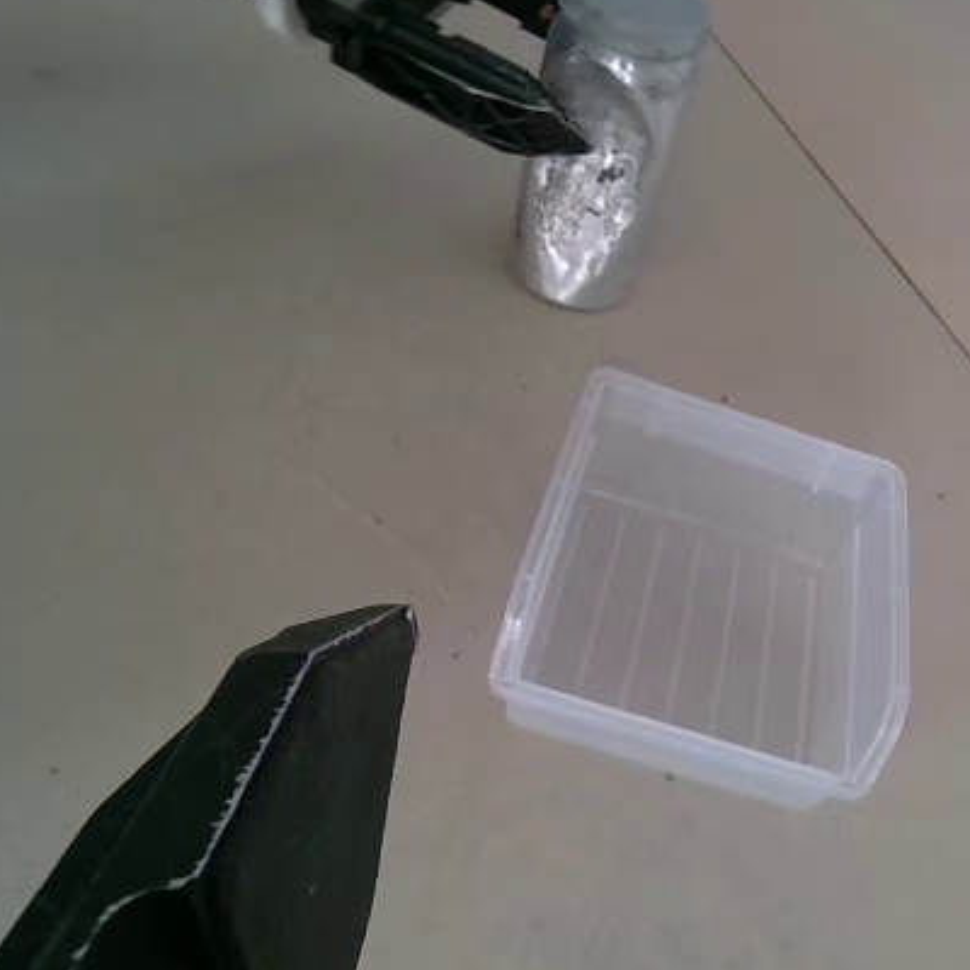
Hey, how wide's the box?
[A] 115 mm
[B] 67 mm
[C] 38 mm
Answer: [A] 115 mm
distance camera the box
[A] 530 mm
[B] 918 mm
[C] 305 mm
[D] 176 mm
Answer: [C] 305 mm
